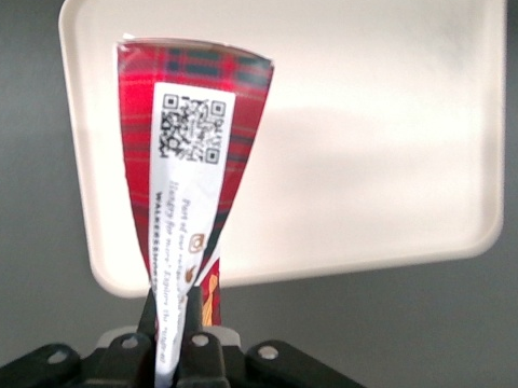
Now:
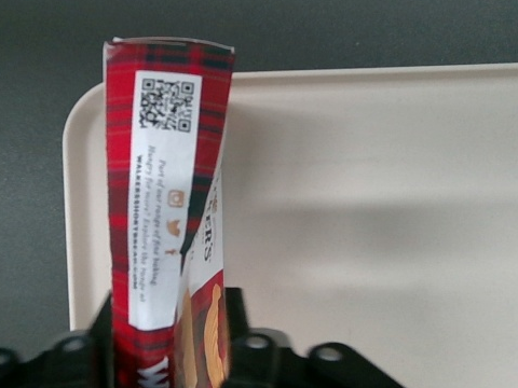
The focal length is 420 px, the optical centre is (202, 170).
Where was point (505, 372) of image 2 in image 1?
[341, 162]
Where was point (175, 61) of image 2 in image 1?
moved
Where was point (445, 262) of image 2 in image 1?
[306, 96]
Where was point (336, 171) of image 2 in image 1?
[236, 41]
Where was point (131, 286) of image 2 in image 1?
moved
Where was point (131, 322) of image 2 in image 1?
moved
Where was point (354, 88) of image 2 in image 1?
out of view
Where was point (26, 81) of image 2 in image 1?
out of view
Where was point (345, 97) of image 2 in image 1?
out of view
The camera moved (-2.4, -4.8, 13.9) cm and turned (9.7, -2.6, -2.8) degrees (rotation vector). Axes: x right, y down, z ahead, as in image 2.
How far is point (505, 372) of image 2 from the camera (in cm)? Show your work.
Match in image 1: (341, 162)
Lens distortion: small
With the camera's turn undone = (341, 162) rotated by (-9.7, 2.6, 2.8) degrees = (363, 242)
Disparity in x = 363 - 505 = -142 px
Pixels from centre = 363 - 202 = 161 px
Depth = (focal length * move right - pixels from centre * move ahead) / disparity = (420 * (-2.4) - 161 * 13.9) / (-142) = (-1008 - 2237.9) / (-142) = -3245.9 / (-142) = 22.9 cm
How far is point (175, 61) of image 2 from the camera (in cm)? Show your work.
Match in image 1: it moved, so can't triangulate
Estimated depth ~ 10.8 cm
